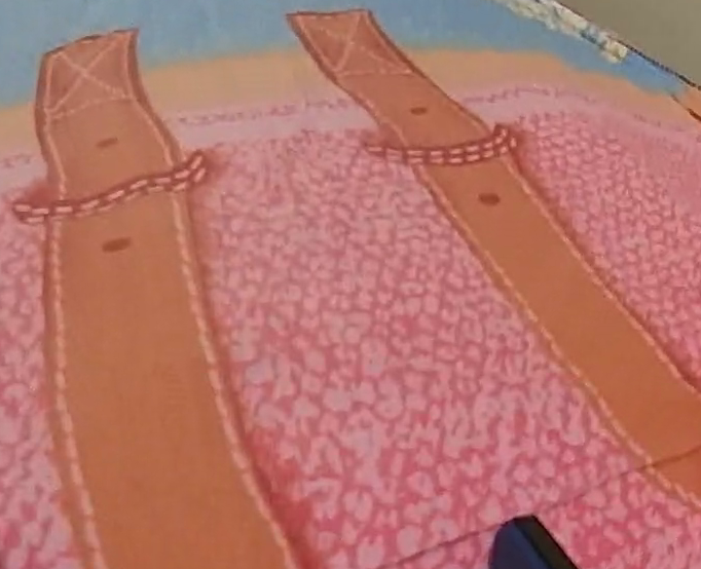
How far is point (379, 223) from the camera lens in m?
0.181

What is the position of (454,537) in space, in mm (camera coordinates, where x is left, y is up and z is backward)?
(-21, -48, -114)

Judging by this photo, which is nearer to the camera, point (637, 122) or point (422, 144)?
point (422, 144)

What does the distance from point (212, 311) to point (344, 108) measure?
114 mm

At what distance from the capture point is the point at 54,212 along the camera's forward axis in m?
0.171

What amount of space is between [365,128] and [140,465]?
14.7 centimetres

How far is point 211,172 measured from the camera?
19.0cm

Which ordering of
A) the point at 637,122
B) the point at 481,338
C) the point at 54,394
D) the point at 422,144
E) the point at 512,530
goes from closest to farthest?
the point at 512,530 → the point at 54,394 → the point at 481,338 → the point at 422,144 → the point at 637,122

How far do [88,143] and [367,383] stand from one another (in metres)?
0.129

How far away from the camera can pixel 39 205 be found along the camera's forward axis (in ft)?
0.568

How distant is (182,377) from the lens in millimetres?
131

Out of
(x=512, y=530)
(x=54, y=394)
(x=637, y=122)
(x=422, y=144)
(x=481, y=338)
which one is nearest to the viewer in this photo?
(x=512, y=530)

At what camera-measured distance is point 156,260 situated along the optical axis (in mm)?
157

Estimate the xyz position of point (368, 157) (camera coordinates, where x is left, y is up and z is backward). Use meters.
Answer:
(-0.007, 0.042, -0.206)

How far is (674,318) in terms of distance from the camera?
173 millimetres

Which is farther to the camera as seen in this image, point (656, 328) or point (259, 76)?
point (259, 76)

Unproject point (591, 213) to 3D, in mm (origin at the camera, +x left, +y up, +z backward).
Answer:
(-83, 25, -205)

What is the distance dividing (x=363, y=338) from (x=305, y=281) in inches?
0.87

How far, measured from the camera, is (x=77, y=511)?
10.4 cm

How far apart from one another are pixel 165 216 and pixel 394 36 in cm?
17.1

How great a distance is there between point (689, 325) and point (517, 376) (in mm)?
70

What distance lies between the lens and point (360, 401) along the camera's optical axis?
0.134 metres

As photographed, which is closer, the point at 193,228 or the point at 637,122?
the point at 193,228
